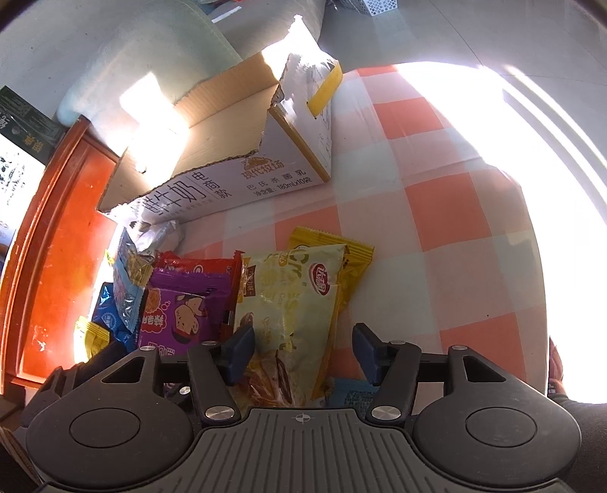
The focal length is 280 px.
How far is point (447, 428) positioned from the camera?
4.8cm

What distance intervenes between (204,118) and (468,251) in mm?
396

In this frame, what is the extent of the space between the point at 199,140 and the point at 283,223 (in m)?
0.23

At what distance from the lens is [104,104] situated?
328mm

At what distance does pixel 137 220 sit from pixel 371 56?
0.96m

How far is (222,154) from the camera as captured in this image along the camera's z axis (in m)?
0.31

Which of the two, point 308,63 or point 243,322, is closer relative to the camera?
point 243,322

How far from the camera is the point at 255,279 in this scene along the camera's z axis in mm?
172

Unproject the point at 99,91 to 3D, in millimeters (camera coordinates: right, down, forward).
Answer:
(-330, -276, 302)

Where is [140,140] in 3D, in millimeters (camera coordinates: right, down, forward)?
(-247, -185, 347)

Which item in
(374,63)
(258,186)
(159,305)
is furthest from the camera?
(374,63)

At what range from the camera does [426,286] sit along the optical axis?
174 mm

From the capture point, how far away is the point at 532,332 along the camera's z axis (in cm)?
13.4

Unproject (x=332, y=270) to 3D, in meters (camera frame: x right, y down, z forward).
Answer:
(0.017, 0.004, 0.166)

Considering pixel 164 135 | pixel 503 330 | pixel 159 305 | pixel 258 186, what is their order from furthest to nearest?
pixel 164 135
pixel 258 186
pixel 159 305
pixel 503 330

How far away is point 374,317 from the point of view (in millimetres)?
181

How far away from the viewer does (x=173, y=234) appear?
0.913 ft

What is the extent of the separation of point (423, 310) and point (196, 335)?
15.0 cm

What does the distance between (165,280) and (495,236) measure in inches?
9.66

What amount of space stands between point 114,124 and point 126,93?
83mm

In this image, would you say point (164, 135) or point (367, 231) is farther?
point (164, 135)

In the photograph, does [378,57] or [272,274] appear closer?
[272,274]

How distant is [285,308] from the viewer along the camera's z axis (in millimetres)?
158
